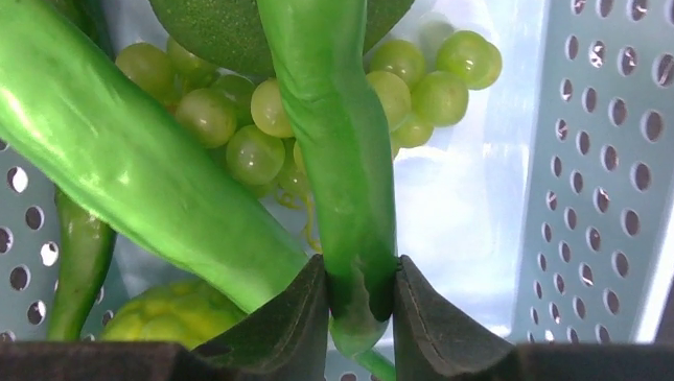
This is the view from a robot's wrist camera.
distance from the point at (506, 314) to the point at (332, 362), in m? approx 0.093 m
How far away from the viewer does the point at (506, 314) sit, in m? The point at (506, 314) sits about 0.227 m away.
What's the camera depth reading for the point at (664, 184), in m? Looks like 0.114 m.
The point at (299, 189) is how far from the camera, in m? 0.162 m, roughly.
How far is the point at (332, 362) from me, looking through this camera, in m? Depth: 0.226 m.
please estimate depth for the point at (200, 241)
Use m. 0.137 m or so.
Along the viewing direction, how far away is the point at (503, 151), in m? Close to 0.192 m.
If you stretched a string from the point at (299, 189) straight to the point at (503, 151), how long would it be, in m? They're about 0.092 m apart.
